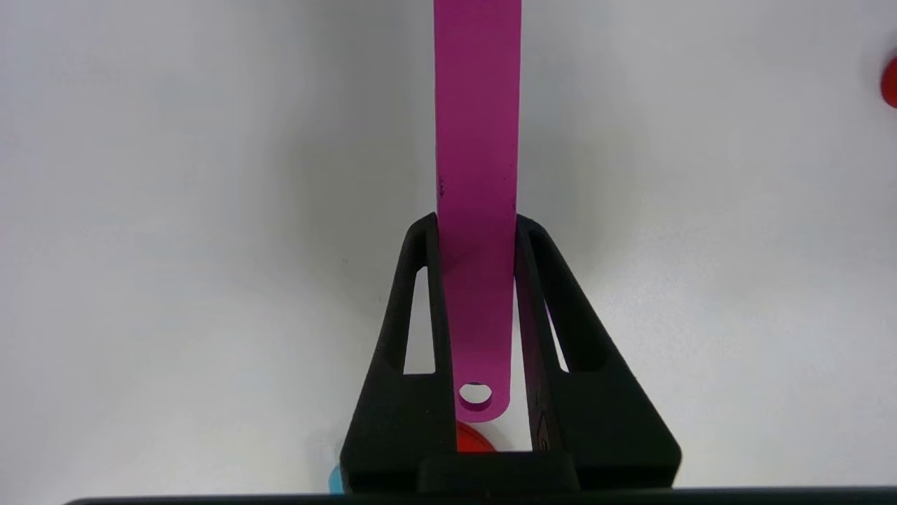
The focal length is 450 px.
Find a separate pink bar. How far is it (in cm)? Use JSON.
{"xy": [478, 23], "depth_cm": 10.2}
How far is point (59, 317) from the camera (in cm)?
17.0
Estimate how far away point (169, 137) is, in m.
0.15
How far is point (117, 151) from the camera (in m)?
0.15
